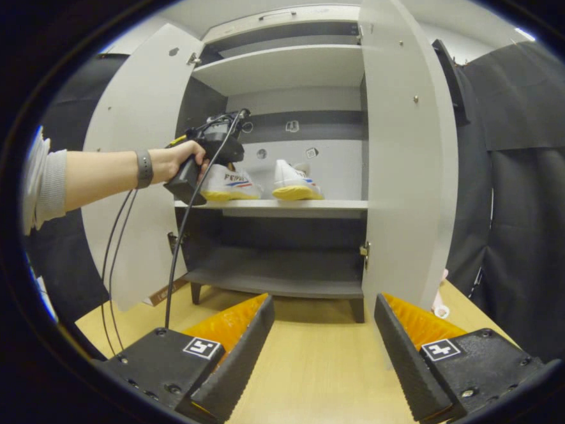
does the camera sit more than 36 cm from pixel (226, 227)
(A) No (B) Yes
B
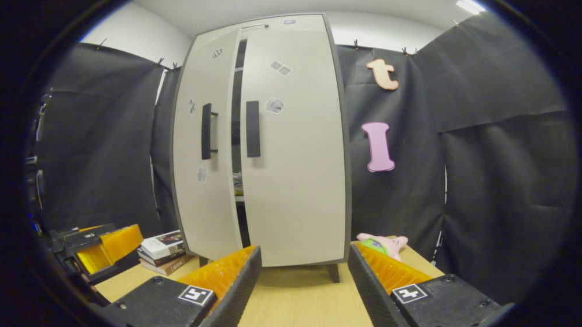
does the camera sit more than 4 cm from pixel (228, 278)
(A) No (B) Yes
B
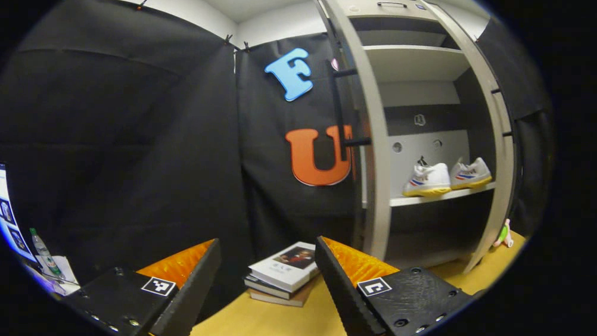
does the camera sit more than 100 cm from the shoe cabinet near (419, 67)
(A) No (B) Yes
A
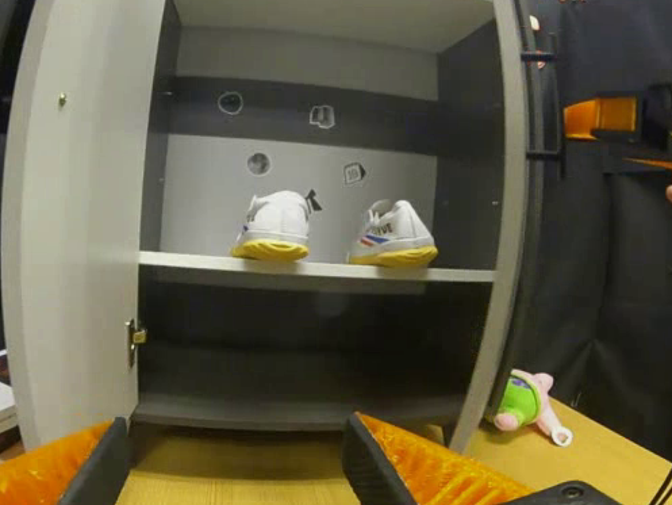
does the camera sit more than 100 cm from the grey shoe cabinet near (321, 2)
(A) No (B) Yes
A
